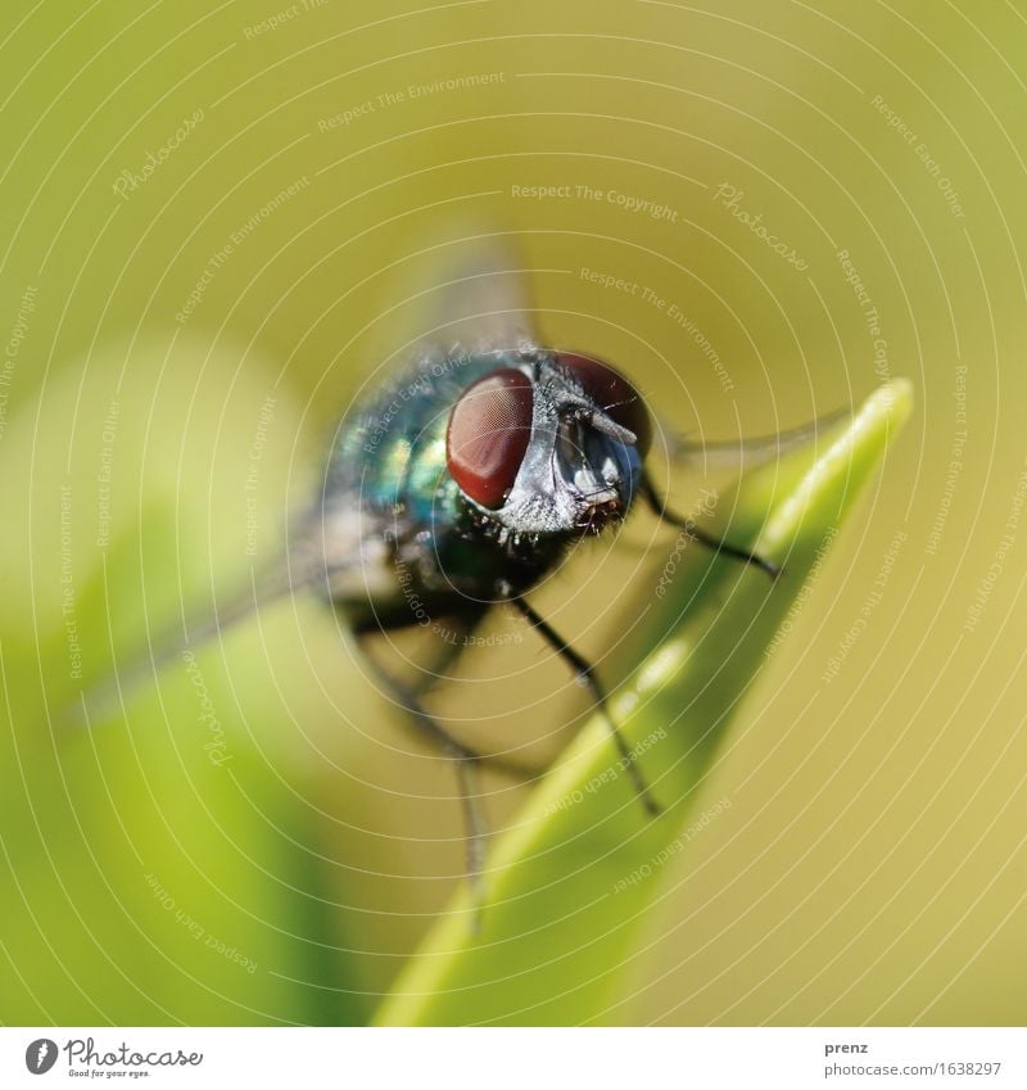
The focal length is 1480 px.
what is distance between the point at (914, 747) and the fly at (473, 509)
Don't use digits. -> one centimetre
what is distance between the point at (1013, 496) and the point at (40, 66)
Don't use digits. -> two centimetres
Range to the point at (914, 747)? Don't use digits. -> three centimetres
